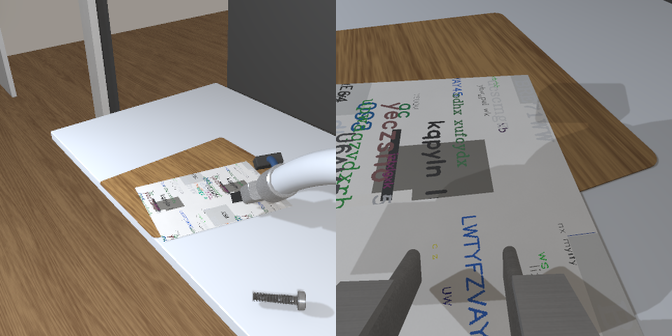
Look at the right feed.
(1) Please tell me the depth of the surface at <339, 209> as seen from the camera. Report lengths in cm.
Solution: 11.9 cm from the camera.
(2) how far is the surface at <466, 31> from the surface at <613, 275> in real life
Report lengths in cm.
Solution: They're about 26.3 cm apart.
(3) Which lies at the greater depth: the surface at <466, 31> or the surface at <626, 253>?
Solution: The surface at <466, 31> is farther.
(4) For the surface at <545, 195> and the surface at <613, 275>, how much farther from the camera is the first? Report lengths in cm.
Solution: The surface at <545, 195> sits 2.4 cm further back.
